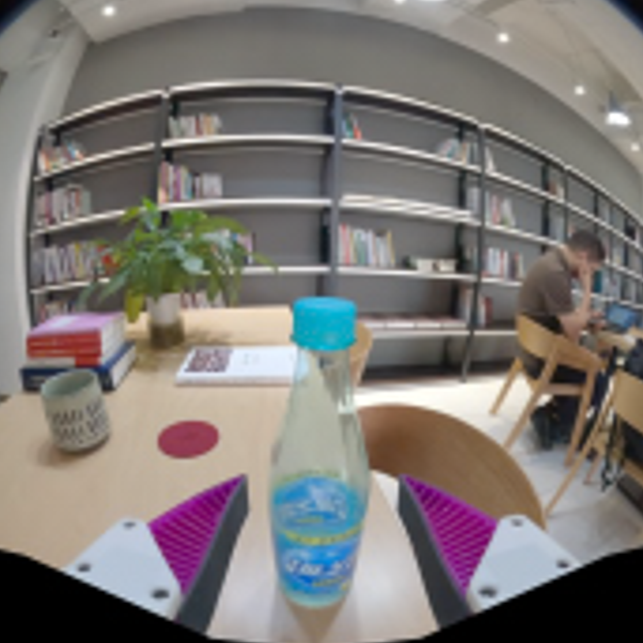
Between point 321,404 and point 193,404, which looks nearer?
point 321,404

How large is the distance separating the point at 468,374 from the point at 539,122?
2744 mm

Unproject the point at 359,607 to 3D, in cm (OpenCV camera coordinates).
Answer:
(3.1, 22.1, 18.1)

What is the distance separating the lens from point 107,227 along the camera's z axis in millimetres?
1897

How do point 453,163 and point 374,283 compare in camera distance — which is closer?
point 453,163

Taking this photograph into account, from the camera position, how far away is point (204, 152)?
1914 mm

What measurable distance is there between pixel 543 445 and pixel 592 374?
0.546 m

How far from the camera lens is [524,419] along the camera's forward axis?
132.2cm

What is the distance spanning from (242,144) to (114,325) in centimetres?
172.5

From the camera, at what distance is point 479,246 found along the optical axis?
212.6 centimetres

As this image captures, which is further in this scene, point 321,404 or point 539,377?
point 539,377

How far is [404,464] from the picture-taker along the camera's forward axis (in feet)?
1.793

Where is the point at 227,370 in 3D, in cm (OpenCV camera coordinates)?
(-17.5, 8.9, 59.0)

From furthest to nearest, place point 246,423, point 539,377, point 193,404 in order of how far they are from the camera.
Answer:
point 539,377, point 193,404, point 246,423

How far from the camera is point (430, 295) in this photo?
99.15 inches

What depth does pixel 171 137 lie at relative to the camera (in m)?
1.709

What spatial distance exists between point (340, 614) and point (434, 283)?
2544mm

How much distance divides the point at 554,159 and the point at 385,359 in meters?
2.494

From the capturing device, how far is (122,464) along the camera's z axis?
326 millimetres

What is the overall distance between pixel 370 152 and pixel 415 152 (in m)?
0.309

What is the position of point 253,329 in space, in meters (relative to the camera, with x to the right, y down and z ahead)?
(-0.194, 0.019, 0.932)

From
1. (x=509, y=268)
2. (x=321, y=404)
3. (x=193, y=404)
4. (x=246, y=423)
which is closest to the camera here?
(x=321, y=404)

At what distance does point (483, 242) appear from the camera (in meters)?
2.103
